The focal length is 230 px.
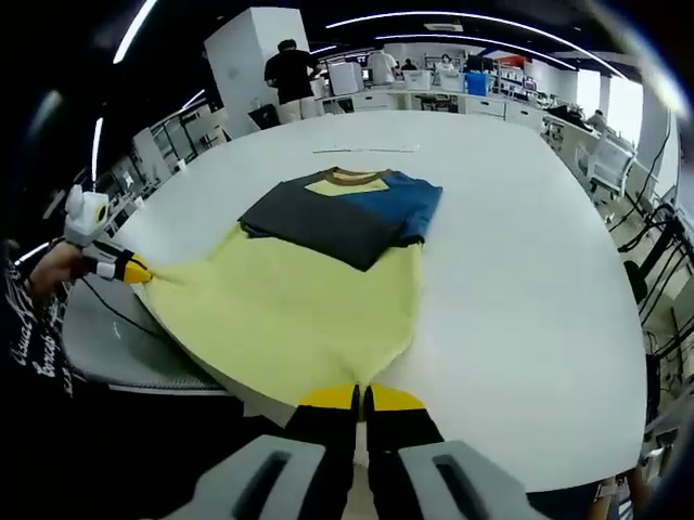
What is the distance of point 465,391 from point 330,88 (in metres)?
2.80

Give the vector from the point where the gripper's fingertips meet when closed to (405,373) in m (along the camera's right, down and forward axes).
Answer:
(0.029, 0.027, 0.053)

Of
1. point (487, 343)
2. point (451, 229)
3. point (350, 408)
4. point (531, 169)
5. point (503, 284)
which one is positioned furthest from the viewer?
point (531, 169)

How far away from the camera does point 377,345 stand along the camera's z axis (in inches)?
7.38

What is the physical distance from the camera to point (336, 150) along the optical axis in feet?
1.84

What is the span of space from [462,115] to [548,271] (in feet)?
3.01

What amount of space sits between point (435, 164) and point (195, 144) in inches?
267.94

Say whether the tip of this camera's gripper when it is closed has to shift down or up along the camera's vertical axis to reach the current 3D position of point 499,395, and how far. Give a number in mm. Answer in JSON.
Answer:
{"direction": "down", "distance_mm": 46}

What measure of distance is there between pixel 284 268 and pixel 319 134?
687 millimetres

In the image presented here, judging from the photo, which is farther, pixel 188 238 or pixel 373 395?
pixel 188 238

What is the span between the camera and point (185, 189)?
737 millimetres

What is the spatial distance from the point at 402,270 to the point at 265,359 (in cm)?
17.2

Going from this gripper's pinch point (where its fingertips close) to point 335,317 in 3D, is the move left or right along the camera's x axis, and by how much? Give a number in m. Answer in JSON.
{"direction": "left", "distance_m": 0.033}

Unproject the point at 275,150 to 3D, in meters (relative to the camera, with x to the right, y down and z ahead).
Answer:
(-0.302, -0.469, 0.708)

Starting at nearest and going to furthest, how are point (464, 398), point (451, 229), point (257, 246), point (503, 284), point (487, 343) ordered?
point (464, 398) < point (487, 343) < point (503, 284) < point (451, 229) < point (257, 246)

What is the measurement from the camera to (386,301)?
0.23 m

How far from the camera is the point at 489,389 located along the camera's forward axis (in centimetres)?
15.4

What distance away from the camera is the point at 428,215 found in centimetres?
30.3

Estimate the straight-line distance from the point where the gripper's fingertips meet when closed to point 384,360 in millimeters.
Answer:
52

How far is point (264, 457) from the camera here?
47 mm

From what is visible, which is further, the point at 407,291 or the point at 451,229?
the point at 451,229

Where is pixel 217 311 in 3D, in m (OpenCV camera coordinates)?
(-0.170, 0.042, 0.237)

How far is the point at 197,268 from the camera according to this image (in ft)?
0.99

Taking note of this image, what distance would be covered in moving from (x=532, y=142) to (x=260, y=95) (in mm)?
2856

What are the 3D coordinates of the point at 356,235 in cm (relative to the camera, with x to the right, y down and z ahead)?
(-0.2, -5.5, 30.0)

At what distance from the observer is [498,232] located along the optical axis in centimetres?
26.9

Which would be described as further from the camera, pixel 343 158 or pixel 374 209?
pixel 343 158
